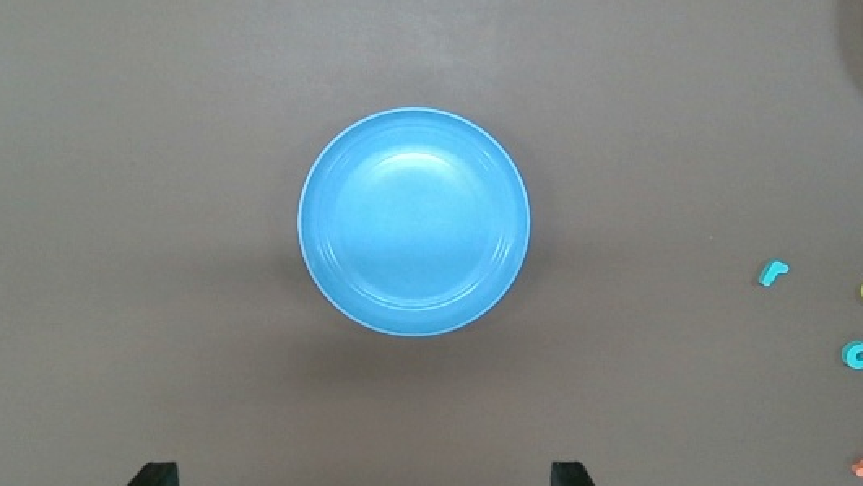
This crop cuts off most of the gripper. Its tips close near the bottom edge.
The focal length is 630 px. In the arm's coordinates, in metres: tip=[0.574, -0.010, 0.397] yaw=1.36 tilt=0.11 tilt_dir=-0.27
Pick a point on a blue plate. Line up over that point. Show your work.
Blue plate: at (413, 218)
Spot straight below the gripper: (397, 220)
Offset right in the image ≈ 0.014 m
Offset up in the image ≈ 0.002 m
Image right, in the arm's axes = (cos(yaw), sin(yaw)) = (cos(1.36), sin(1.36)) = (0.209, 0.978)
Image up, in the arm's axes = (-sin(yaw), cos(yaw)) = (-0.978, 0.209)
Move = offset right · image right + offset up · image up = 0.014 · (0.209, 0.978) + 0.002 · (-0.978, 0.209) = (0.001, 0.014) m
New position = tip + move = (0.574, -0.010) + (0.001, 0.014) = (0.575, 0.004) m
Distance to move = √(0.001² + 0.014²) = 0.014 m
Lined up already (within 0.02 m)? 0.014 < 0.02, so yes
